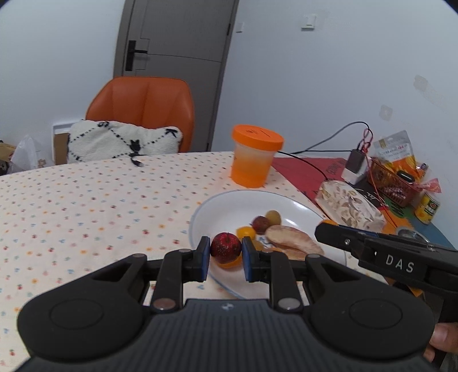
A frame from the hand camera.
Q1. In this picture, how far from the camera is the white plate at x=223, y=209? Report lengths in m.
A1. The depth is 0.310 metres.

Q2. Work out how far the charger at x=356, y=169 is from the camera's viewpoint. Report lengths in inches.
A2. Roughly 22.2 inches from the viewpoint.

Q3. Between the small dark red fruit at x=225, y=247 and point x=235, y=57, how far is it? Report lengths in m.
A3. About 1.686 metres apart.

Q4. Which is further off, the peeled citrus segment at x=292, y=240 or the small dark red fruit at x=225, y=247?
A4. The peeled citrus segment.

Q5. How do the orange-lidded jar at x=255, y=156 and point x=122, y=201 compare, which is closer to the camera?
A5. Closer: point x=122, y=201

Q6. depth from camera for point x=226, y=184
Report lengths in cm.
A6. The camera is 43.0 centimetres from point x=226, y=184.

